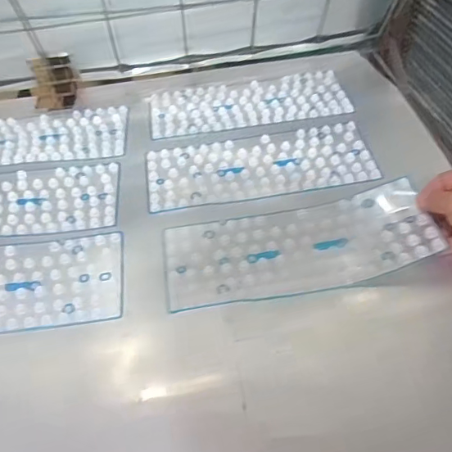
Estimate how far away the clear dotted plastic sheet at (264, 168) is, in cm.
57.4
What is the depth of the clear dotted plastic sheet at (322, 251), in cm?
48.2
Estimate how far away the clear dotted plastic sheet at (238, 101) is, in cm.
65.2
